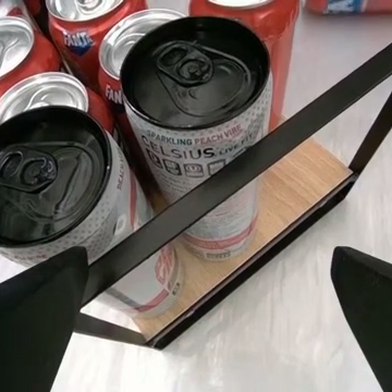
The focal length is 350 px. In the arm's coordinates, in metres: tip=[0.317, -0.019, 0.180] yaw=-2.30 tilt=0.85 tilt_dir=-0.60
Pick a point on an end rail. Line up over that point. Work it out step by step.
End rail: at (291, 129)
Going straight down, the gripper lands at: (221, 336)
Offset right in the image ≈ 0.034 m
Offset up in the image ≈ 0.050 m
Image right, in the arm's axes = (cos(yaw), sin(yaw)) = (cos(-2.30), sin(-2.30)) = (-0.666, -0.746)
Image up, in the arm's axes = (-sin(yaw), cos(yaw)) = (0.746, -0.666)
Move = offset right · image right + offset up · image up = 0.034 · (-0.666, -0.746) + 0.050 · (0.746, -0.666) = (0.015, -0.059) m
Target = tip + move = (0.317, -0.019) + (0.015, -0.059) = (0.332, -0.078) m
Distance to move = √(0.015² + (-0.059)²) = 0.061 m
Lined up to begin with (within 0.02 m)? 0.061 ≥ 0.02, so no
